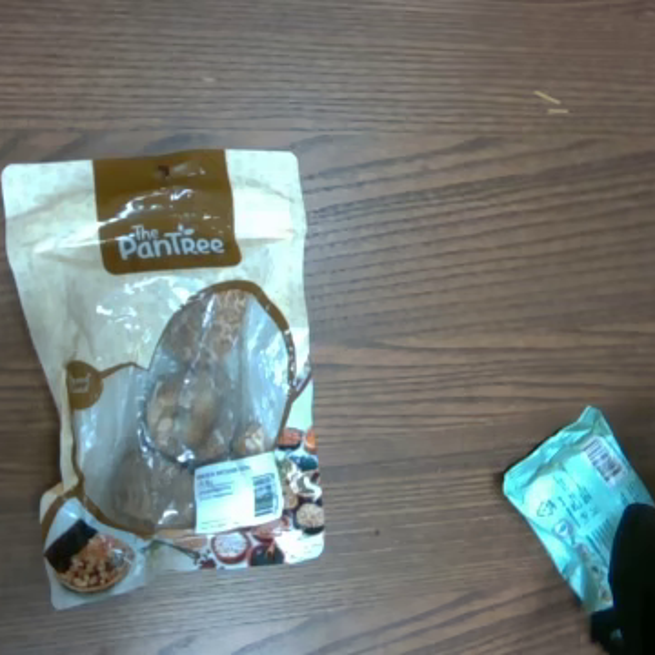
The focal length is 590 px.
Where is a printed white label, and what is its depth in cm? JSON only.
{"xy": [239, 484], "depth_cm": 31.5}
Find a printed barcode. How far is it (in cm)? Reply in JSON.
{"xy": [603, 461], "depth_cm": 37.8}
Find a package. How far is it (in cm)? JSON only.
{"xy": [157, 239], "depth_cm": 29.6}
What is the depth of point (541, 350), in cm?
37.4
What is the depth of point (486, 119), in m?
0.360
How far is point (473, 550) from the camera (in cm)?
37.0
